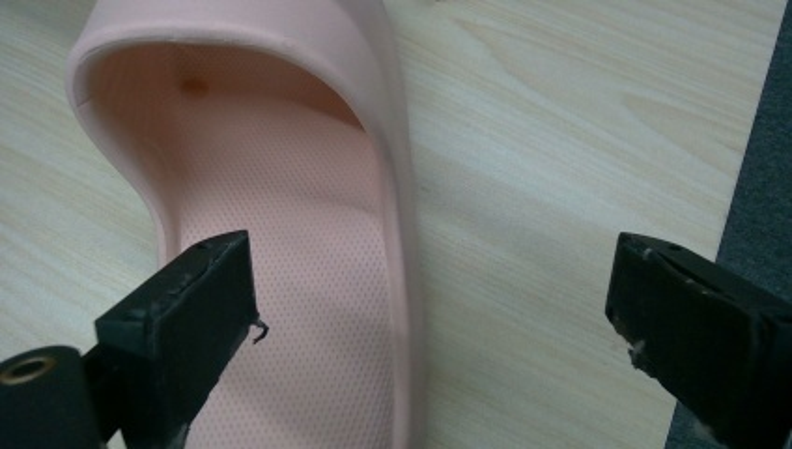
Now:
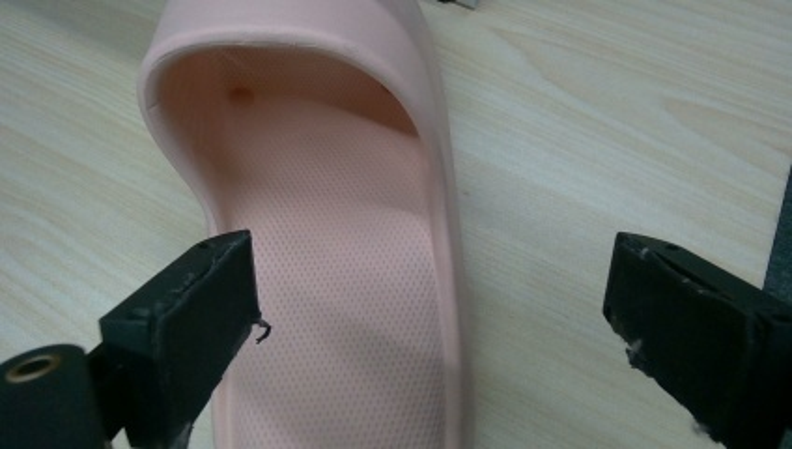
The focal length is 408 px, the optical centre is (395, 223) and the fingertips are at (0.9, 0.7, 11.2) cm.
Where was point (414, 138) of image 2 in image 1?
[366, 135]
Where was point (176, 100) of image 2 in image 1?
[114, 94]
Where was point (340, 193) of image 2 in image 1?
[293, 190]
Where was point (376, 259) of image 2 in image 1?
[327, 258]
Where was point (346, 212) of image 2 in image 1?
[298, 209]
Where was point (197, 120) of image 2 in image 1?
[139, 115]
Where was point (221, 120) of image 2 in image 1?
[167, 114]
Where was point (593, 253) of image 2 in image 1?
[549, 250]
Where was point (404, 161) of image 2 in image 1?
[358, 159]
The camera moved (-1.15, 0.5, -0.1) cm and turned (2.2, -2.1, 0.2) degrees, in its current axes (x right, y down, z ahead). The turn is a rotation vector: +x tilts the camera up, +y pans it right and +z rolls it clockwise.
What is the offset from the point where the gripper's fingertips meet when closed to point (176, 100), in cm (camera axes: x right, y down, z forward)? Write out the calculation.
In image 1: (114, 94)
Lens distortion: small
Without the rotation = (114, 94) rotated by (-2.2, 2.1, -0.2) degrees = (138, 115)
Disparity in x = 138 - 176 = -38 px
Pixels from centre = 138 - 395 = -257 px
Depth = (focal length * move right - pixels from centre * move ahead) / disparity = (408 * (-1.15) - (-257) * (-0.1)) / (-38) = (-469.2 - 25.7) / (-38) = -494.9 / (-38) = 13.0 cm
Right of the camera = (x - centre x) * depth / focal length = (176 - 395) * 13.0 / 408 = -7.0 cm
Down from the camera = (y - centre y) * depth / focal length = (100 - 223) * 13.0 / 408 = -3.9 cm
Offset = (right, down, depth) - fingertips = (-7.0, -3.9, 13.0) - (0.9, 0.7, 11.2) = (-7.9, -4.6, 1.8) cm
Between the fingers? no
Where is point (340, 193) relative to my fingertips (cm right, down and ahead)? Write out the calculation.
In image 1: (293, 190)
Lens distortion: small
Without the rotation = (293, 190) rotated by (-2.2, 2.1, -0.2) degrees = (309, 206)
Disparity in x = 309 - 340 = -31 px
Pixels from centre = 309 - 395 = -86 px
Depth = (focal length * move right - pixels from centre * move ahead) / disparity = (408 * (-1.15) - (-86) * (-0.1)) / (-31) = (-469.2 - 8.6) / (-31) = -477.8 / (-31) = 15.4 cm
Right of the camera = (x - centre x) * depth / focal length = (340 - 395) * 15.4 / 408 = -2.1 cm
Down from the camera = (y - centre y) * depth / focal length = (193 - 223) * 15.4 / 408 = -1.1 cm
Offset = (right, down, depth) - fingertips = (-2.1, -1.1, 15.4) - (0.9, 0.7, 11.2) = (-3.0, -1.8, 4.2) cm
Between the fingers? no
